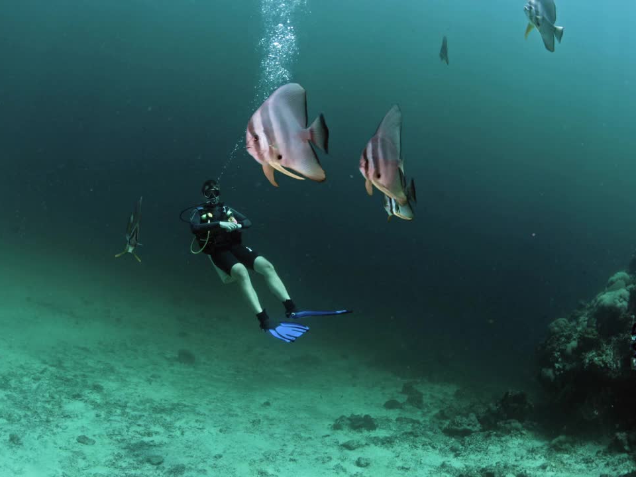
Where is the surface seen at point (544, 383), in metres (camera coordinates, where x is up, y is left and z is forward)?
(-2.72, -4.22, 8.71)

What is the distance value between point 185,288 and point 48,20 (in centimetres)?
6731

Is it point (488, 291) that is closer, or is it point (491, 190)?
point (488, 291)

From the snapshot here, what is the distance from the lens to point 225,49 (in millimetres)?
61983

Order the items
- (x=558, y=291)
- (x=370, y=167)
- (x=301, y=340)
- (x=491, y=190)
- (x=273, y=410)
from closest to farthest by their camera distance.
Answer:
(x=370, y=167), (x=273, y=410), (x=301, y=340), (x=558, y=291), (x=491, y=190)

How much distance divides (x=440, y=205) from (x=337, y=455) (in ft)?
141

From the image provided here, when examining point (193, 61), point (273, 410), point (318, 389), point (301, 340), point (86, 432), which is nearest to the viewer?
point (86, 432)

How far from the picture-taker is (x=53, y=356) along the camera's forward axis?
10.0m

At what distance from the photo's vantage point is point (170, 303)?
59.1 ft

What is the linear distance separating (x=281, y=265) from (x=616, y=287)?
36.6 metres

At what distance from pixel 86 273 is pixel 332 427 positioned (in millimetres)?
16500

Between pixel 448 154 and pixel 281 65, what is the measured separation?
27513mm

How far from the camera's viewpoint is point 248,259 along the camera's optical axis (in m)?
6.35

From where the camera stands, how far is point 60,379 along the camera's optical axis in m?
8.60

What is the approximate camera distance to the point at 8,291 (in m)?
14.8

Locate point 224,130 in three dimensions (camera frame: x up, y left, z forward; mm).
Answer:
(18822, 16249, 75861)

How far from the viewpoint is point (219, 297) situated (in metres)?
20.5

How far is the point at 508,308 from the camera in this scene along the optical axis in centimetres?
2720

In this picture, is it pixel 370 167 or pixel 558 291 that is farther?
pixel 558 291

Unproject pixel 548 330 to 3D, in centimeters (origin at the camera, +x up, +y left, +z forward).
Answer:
(-192, -481, 976)

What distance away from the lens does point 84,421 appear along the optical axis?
7004 mm

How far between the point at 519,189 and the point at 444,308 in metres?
34.7

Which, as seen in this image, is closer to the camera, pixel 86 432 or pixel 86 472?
pixel 86 472
